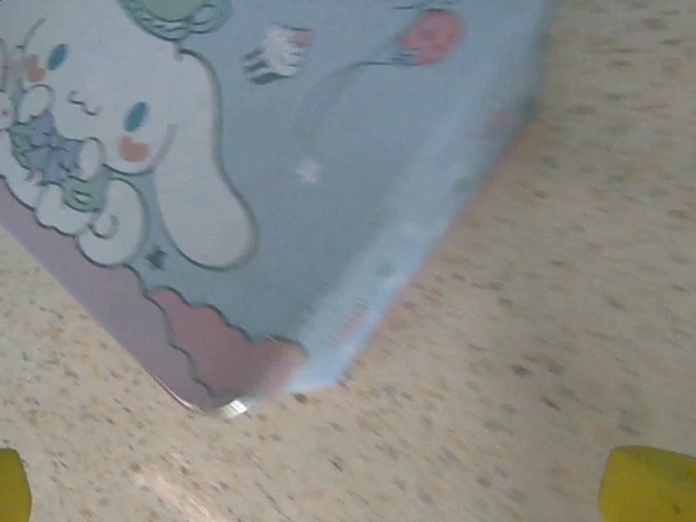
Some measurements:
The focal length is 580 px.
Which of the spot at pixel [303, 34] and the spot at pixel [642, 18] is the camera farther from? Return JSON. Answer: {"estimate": "spot at pixel [642, 18]"}
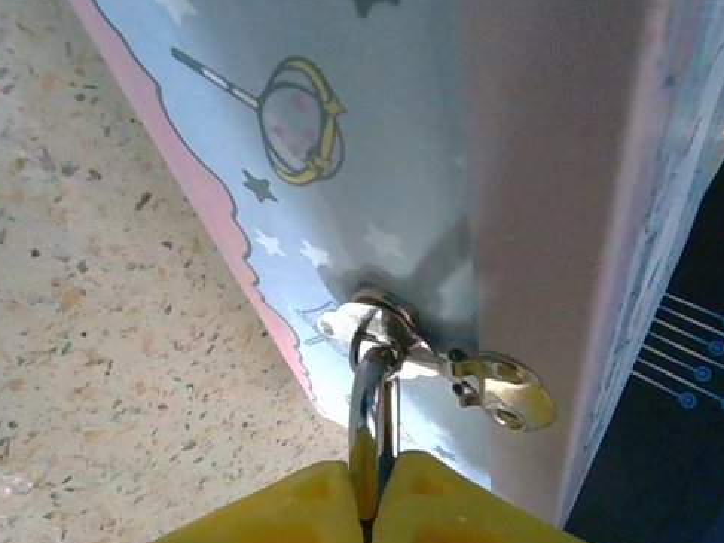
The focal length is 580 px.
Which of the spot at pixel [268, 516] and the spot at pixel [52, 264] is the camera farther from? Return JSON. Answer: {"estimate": "spot at pixel [52, 264]"}
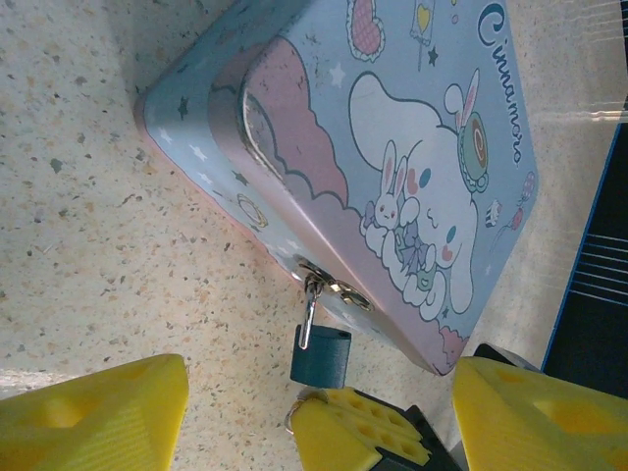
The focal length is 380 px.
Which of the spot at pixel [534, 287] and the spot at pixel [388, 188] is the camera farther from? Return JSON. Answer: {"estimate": "spot at pixel [534, 287]"}
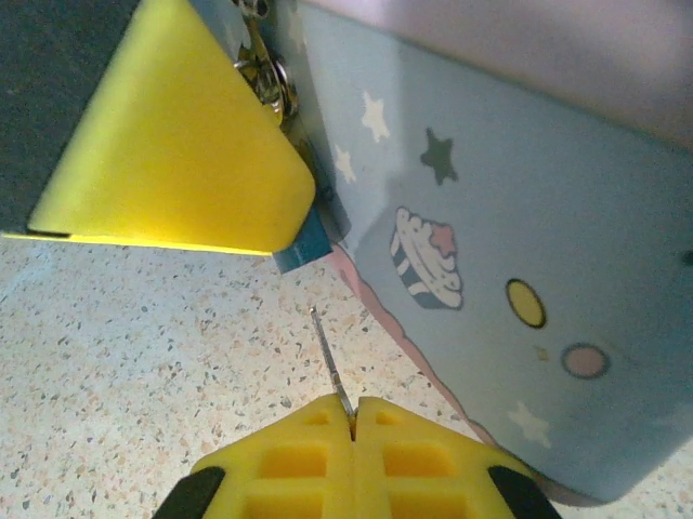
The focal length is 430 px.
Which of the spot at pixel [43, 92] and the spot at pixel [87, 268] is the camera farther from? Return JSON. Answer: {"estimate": "spot at pixel [87, 268]"}
